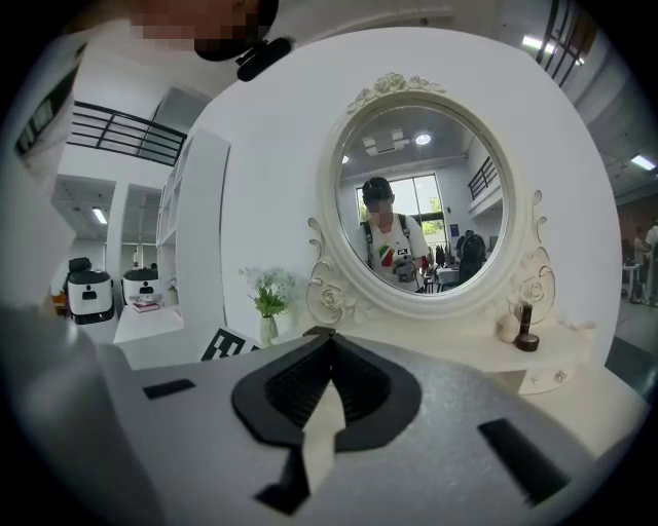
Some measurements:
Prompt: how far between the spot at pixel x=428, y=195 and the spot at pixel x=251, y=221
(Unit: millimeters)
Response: Approximately 655 millimeters

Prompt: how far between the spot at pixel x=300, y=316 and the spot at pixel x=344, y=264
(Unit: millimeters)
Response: Approximately 239 millimeters

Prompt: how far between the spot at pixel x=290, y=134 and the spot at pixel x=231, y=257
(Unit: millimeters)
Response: Approximately 634 millimeters

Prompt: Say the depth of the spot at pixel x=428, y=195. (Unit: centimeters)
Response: Approximately 34.0 centimeters

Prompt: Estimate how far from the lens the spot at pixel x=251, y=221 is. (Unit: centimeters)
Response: Approximately 62.1 centimeters

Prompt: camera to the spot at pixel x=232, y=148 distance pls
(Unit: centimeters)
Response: Approximately 76.9 centimeters

